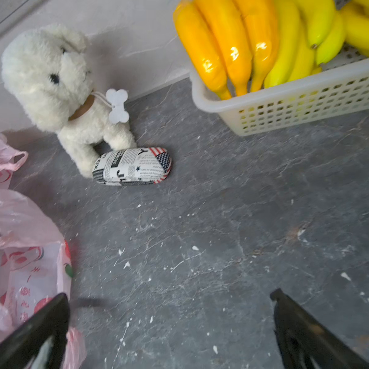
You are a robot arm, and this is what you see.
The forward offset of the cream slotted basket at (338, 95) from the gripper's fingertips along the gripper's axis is 18.3 centimeters.
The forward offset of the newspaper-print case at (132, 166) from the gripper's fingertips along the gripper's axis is 25.6 centimeters.
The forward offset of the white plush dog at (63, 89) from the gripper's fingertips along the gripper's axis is 24.4 centimeters.
